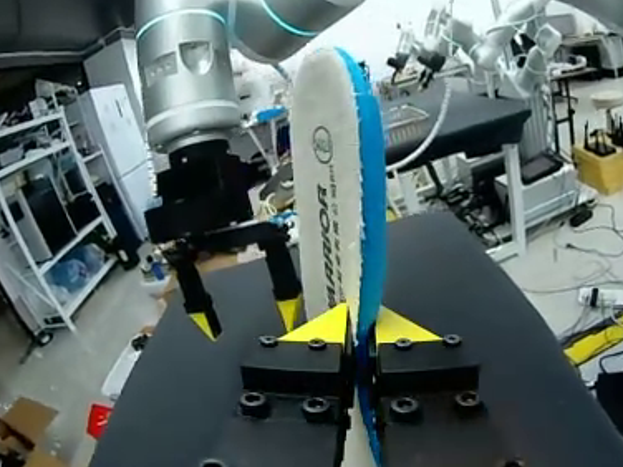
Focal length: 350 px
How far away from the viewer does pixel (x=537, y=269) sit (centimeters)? ~143.8 centimeters
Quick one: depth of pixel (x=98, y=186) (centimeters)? ~327.9 centimeters
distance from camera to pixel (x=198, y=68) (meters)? ~0.274 meters
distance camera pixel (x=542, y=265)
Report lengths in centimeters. ~143.6 centimeters
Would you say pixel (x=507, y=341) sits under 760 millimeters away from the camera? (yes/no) yes
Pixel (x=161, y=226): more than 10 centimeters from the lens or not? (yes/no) yes
